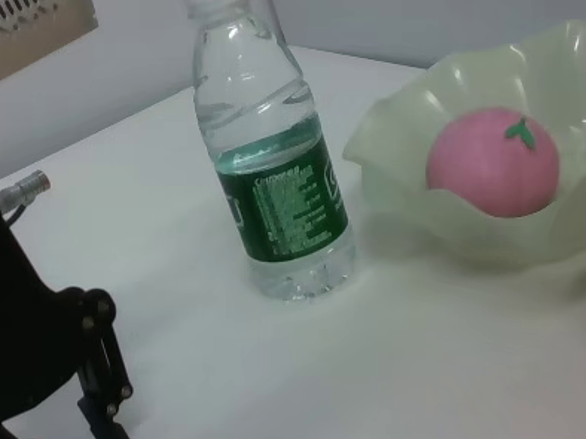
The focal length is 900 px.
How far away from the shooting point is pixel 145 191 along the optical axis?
69.2cm

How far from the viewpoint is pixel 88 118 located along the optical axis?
0.881 meters

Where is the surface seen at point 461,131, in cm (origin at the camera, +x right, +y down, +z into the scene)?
(8.7, -4.5, 47.6)

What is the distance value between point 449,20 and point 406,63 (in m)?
0.074

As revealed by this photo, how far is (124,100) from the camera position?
89.0 centimetres

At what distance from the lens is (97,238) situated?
2.105 feet

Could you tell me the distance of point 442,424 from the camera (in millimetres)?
372

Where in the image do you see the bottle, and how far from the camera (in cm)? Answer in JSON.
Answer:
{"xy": [274, 176], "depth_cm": 44.8}

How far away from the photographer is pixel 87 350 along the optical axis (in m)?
0.365

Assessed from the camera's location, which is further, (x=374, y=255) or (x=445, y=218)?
(x=374, y=255)

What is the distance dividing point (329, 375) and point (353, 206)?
16.8 centimetres

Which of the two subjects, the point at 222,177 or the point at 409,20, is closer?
the point at 222,177

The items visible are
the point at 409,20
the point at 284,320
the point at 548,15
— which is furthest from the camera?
the point at 409,20

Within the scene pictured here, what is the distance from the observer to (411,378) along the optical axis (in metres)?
0.404

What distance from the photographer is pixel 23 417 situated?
1.535ft

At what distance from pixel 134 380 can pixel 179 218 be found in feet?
0.608

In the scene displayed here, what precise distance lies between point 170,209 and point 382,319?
0.246 m

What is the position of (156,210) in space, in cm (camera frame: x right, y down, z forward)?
(-9.9, -0.7, 65.3)
